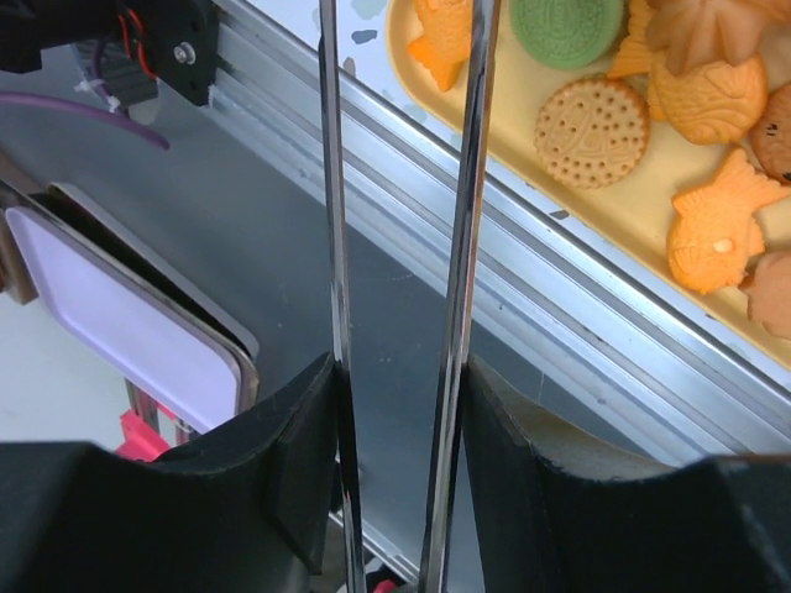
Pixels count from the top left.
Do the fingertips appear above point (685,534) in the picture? Yes.
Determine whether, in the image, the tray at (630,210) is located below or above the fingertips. In the image, the tray at (630,210) is above the fingertips.
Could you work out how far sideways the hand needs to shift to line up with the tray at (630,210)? The lateral move that lines the hand up with the tray at (630,210) is 10.7 cm to the right.
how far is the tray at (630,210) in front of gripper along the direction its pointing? Measured along the approach axis, the fingertips are short of the tray at (630,210) by 9.6 cm.
